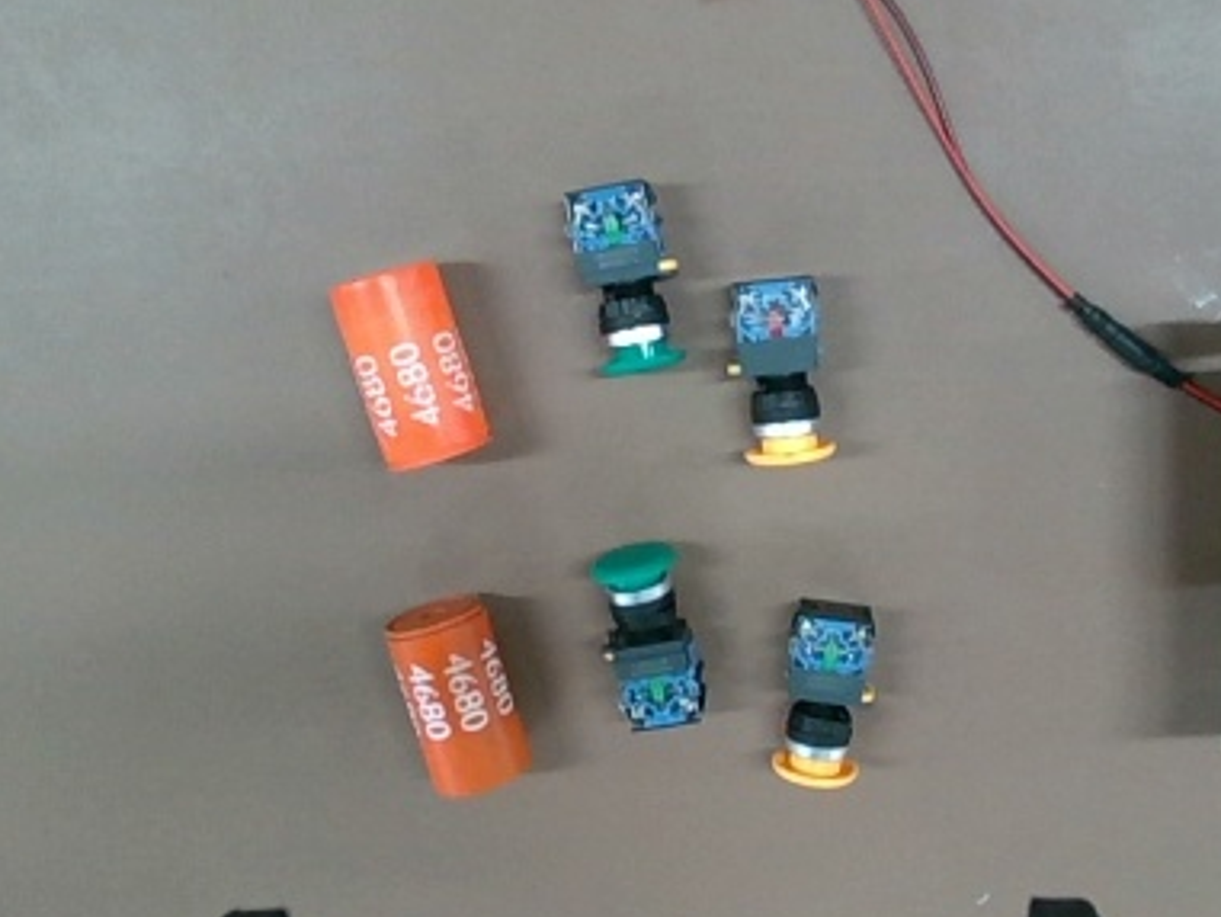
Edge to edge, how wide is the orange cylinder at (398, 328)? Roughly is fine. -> 46 millimetres
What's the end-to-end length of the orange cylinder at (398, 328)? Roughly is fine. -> 79 millimetres
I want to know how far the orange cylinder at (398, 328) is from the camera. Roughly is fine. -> 505 millimetres
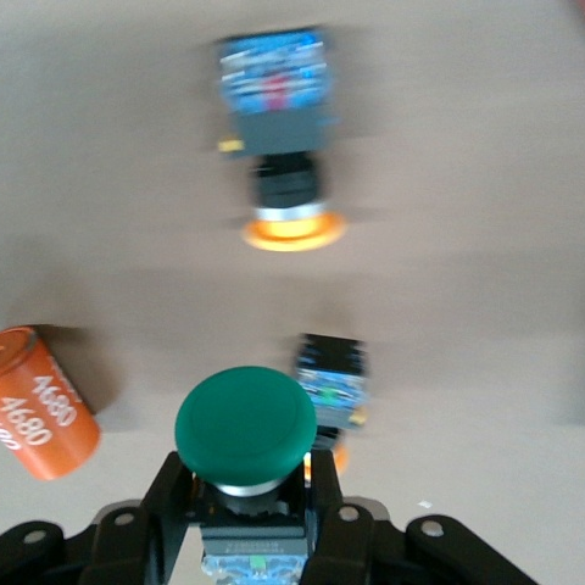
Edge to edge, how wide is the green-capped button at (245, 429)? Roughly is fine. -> 37 millimetres
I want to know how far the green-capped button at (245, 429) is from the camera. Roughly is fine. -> 122 millimetres
